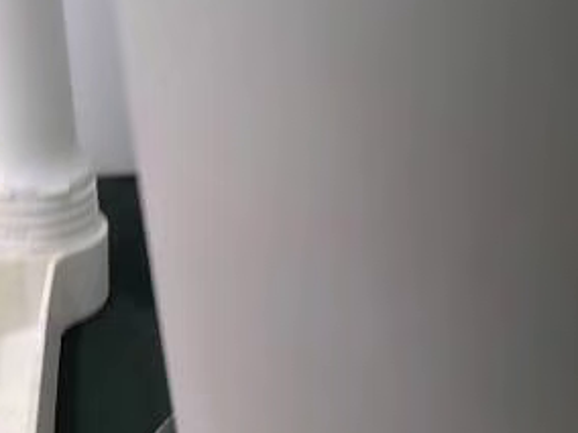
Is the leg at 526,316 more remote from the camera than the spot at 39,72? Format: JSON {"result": false}
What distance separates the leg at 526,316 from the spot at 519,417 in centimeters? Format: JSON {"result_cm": 0.7}
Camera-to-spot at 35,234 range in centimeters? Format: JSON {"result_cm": 37.3}
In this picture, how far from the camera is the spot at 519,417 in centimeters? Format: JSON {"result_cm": 4.6}
